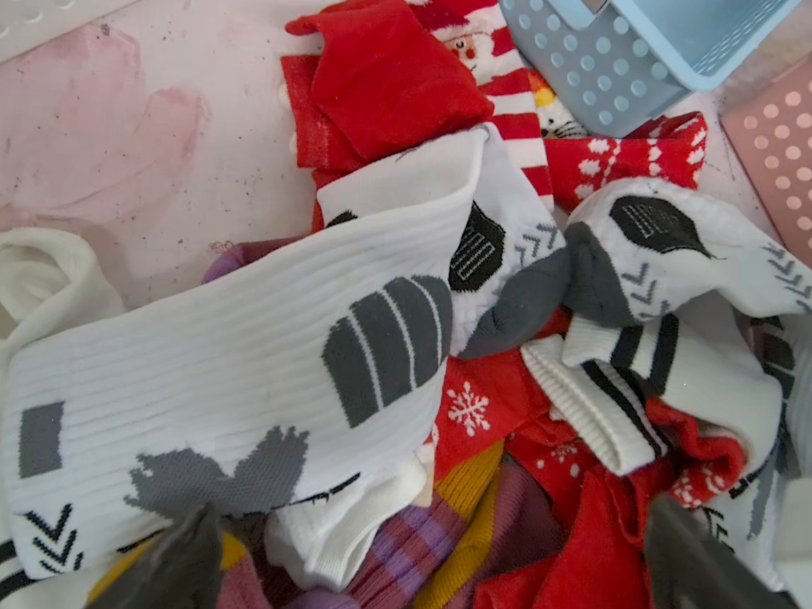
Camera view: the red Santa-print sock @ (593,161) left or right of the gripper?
Right.
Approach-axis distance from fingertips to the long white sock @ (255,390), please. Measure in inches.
3 inches.
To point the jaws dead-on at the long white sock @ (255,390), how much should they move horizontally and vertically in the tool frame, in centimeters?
Left 6 centimeters; down 3 centimeters.
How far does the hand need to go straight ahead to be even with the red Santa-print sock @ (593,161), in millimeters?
222 millimeters.
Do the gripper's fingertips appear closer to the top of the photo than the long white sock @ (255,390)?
No.
